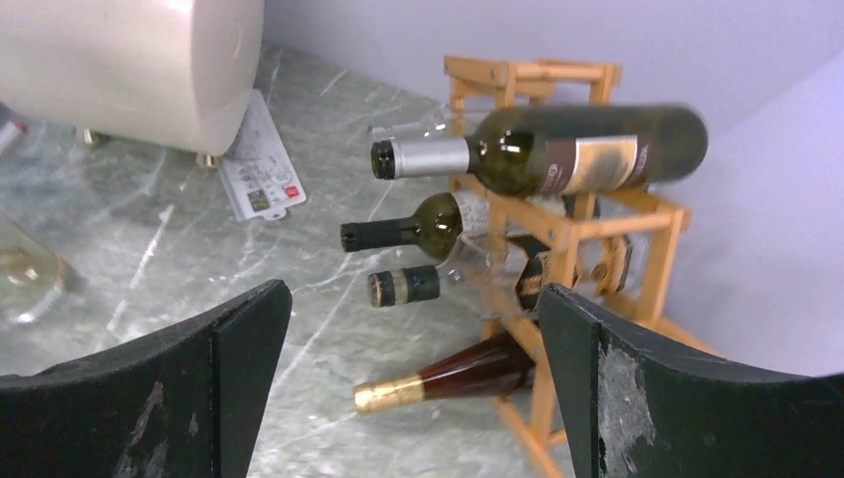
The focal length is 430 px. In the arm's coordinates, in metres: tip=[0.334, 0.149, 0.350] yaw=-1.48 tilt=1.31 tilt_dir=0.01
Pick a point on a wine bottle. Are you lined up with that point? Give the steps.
Wine bottle: pixel (452, 213)
Going straight down, the gripper lands at: (330, 387)
Offset right in the image ≈ 0.097 m
Offset up in the image ≈ 0.163 m
Image right, in the arm's axes = (cos(yaw), sin(yaw)) = (cos(-1.48), sin(-1.48)) = (0.091, -0.996)
Image up, in the arm's axes = (-sin(yaw), cos(yaw)) = (0.996, 0.091)
Move = offset right * image right + offset up * image up = 0.097 * (0.091, -0.996) + 0.163 * (0.996, 0.091) = (0.171, -0.082) m
New position = tip + move = (0.334, 0.149) + (0.171, -0.082) = (0.505, 0.067) m
Distance to move = sqrt(0.171^2 + (-0.082)^2) = 0.190 m
Lined up (within 0.02 m)? 0.190 >= 0.02, so no
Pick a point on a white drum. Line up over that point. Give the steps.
White drum: pixel (132, 70)
Going straight down, the gripper lands at: (330, 387)
Offset right in the image ≈ -0.187 m
Offset up in the image ≈ 0.209 m
Image right, in the arm's axes = (cos(yaw), sin(yaw)) = (cos(-1.48), sin(-1.48)) = (0.091, -0.996)
Image up, in the arm's axes = (-sin(yaw), cos(yaw)) = (0.996, 0.091)
Move = offset right * image right + offset up * image up = -0.187 * (0.091, -0.996) + 0.209 * (0.996, 0.091) = (0.191, 0.205) m
New position = tip + move = (0.334, 0.149) + (0.191, 0.205) = (0.525, 0.354) m
Distance to move = sqrt(0.191^2 + 0.205^2) = 0.280 m
Lined up to begin with (within 0.02 m)? 0.280 >= 0.02, so no
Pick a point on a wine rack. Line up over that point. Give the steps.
Wine rack: pixel (505, 80)
Going straight down, the gripper lands at: (330, 387)
Offset right in the image ≈ 0.102 m
Offset up in the image ≈ 0.228 m
Image right, in the arm's axes = (cos(yaw), sin(yaw)) = (cos(-1.48), sin(-1.48)) = (0.091, -0.996)
Image up, in the arm's axes = (-sin(yaw), cos(yaw)) = (0.996, 0.091)
Move = offset right * image right + offset up * image up = 0.102 * (0.091, -0.996) + 0.228 * (0.996, 0.091) = (0.236, -0.081) m
New position = tip + move = (0.334, 0.149) + (0.236, -0.081) = (0.570, 0.068) m
Distance to move = sqrt(0.236^2 + (-0.081)^2) = 0.250 m
Lined up to begin with (within 0.02 m)? 0.250 >= 0.02, so no
